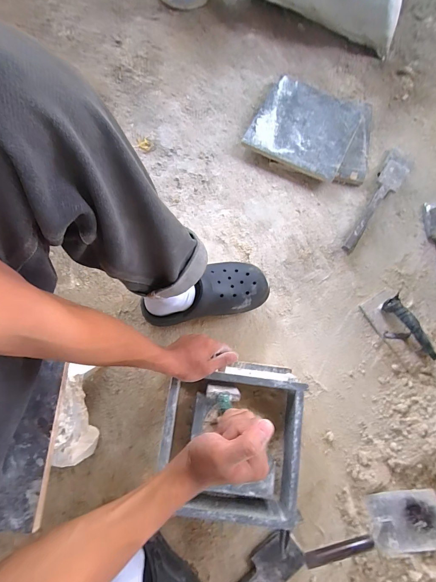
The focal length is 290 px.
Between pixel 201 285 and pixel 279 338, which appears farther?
pixel 279 338

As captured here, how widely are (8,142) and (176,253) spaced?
23.1 centimetres

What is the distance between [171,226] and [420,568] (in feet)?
2.617

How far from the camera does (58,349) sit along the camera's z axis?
0.865ft

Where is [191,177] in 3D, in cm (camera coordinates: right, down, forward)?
(-7.0, -29.2, 73.3)

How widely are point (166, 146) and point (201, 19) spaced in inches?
18.05

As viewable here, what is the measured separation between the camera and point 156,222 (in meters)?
0.329

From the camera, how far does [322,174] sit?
0.714 metres

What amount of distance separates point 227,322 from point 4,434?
1.389 feet

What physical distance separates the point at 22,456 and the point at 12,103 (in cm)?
48.6

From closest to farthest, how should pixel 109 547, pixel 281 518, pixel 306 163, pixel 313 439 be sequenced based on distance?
pixel 109 547 < pixel 281 518 < pixel 313 439 < pixel 306 163

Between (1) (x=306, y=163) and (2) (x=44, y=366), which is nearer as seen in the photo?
(2) (x=44, y=366)

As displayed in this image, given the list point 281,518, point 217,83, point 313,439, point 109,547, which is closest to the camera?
point 109,547

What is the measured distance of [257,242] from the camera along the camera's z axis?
2.265 ft

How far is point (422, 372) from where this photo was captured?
62.5 centimetres

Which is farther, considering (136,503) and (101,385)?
(101,385)

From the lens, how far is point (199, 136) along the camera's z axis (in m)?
0.754

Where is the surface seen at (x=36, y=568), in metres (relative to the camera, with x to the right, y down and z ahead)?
(-0.158, 0.241, 0.248)

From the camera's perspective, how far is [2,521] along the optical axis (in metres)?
0.412

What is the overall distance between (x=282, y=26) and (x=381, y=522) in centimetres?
126.1

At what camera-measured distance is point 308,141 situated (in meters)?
0.737

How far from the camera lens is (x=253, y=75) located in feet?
2.706

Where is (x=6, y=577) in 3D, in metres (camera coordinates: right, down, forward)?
(-0.181, 0.244, 0.242)
